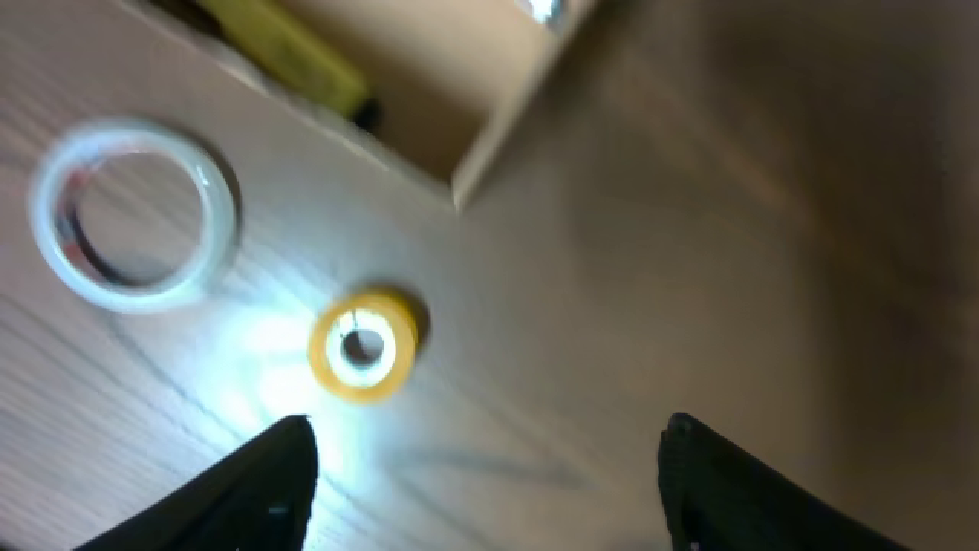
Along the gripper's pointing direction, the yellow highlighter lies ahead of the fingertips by 20.2 centimetres.
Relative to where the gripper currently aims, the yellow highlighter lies 10.5 centimetres left and 7.3 centimetres up.
